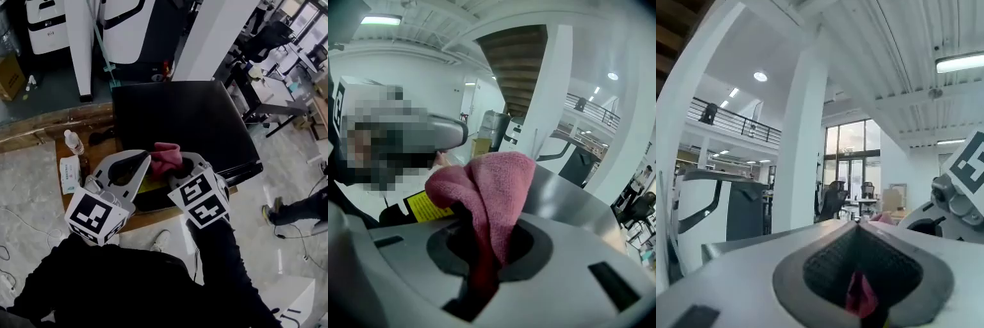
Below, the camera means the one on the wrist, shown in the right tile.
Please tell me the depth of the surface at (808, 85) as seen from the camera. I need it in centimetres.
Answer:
around 114.1 cm
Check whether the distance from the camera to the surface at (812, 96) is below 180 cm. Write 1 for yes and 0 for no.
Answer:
1
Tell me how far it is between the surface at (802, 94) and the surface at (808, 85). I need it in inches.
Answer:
around 3.6 in
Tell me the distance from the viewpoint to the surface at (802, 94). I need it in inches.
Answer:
around 45.1 in
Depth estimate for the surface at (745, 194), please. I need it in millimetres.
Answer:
around 1224 mm
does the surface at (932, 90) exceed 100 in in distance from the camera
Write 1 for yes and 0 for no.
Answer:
0
